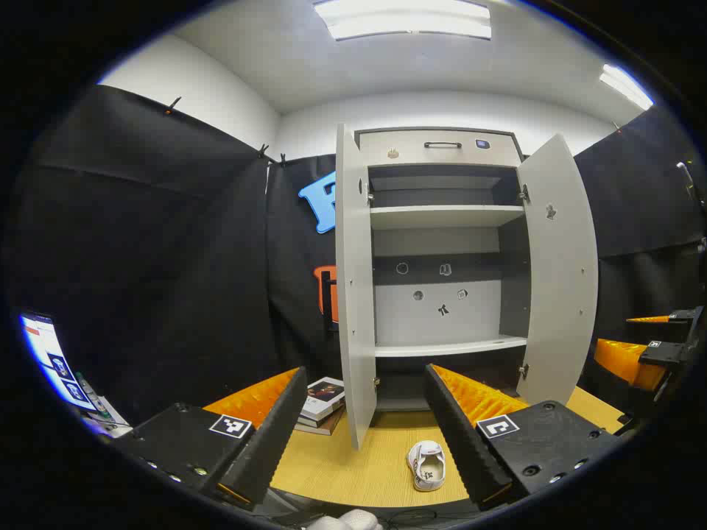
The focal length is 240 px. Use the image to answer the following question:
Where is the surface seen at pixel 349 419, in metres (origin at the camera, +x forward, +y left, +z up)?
(0.333, 0.015, -0.311)

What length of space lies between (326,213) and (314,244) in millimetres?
179

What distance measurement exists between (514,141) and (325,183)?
2.836 feet

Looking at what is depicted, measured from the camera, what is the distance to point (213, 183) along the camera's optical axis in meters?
0.803

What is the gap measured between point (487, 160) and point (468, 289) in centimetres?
50.1

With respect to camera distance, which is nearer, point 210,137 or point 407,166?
point 407,166

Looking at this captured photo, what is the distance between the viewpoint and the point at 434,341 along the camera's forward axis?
0.779 metres

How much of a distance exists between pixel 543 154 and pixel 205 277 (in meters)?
1.138

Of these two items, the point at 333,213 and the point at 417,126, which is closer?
the point at 417,126

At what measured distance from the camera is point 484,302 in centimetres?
74.8

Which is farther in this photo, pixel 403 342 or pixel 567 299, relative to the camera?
pixel 403 342

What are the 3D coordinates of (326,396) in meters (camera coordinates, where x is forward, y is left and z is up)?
(0.711, 0.106, -0.526)

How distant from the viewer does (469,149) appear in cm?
52.7

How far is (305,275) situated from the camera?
42.32 inches

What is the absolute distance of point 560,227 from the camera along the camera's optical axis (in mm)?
349

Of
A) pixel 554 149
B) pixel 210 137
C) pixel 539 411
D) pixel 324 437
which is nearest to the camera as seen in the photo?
pixel 539 411

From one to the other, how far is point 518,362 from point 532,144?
173.6cm

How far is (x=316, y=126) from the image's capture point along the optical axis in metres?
1.529

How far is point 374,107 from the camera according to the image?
56.74 inches

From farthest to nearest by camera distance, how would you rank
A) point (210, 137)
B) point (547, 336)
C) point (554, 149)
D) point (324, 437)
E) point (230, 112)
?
point (230, 112), point (210, 137), point (324, 437), point (547, 336), point (554, 149)

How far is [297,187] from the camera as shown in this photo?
112.1cm

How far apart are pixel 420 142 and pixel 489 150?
0.203 metres

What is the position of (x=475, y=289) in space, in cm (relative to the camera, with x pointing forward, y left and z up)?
(75.8, -43.5, -10.0)
